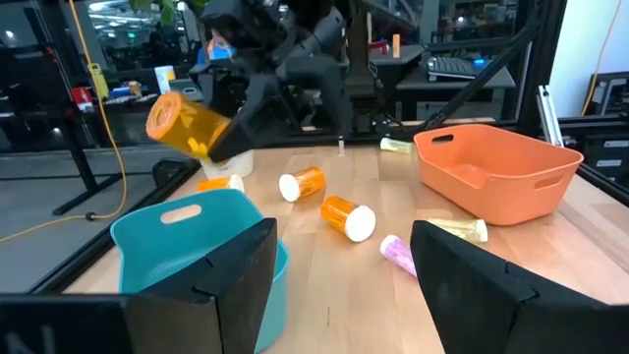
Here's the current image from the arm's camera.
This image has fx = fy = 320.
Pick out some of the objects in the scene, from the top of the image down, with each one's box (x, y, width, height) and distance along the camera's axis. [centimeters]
- black keyboard: [427, 57, 55, 22], 115.7 cm
- orange plastic bin: [414, 124, 169, 101], 38.4 cm
- teal plastic bin: [111, 189, 178, 163], 38.8 cm
- purple tube: [379, 235, 38, 42], 37.7 cm

